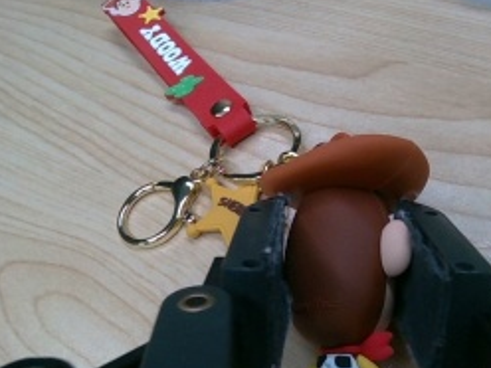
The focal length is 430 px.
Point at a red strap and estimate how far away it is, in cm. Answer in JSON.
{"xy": [200, 90], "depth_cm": 15.4}
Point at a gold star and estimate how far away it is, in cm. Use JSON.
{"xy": [151, 14], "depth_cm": 18.0}
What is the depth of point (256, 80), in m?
0.161
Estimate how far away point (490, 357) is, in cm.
6.9
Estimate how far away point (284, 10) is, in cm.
18.0
